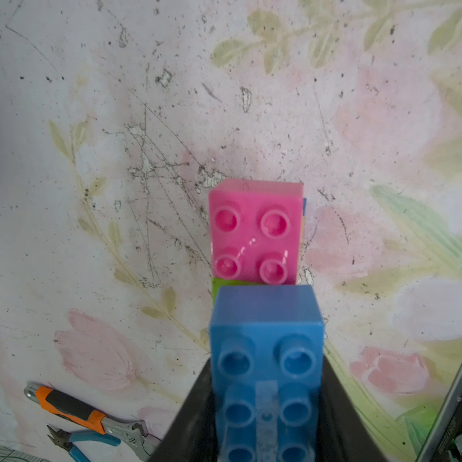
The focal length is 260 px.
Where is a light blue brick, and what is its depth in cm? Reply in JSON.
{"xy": [267, 320], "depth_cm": 7.0}
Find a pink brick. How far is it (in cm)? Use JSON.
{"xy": [254, 209], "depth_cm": 8.5}
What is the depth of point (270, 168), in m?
0.20
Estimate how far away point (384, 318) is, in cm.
22.1
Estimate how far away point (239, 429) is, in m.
0.07
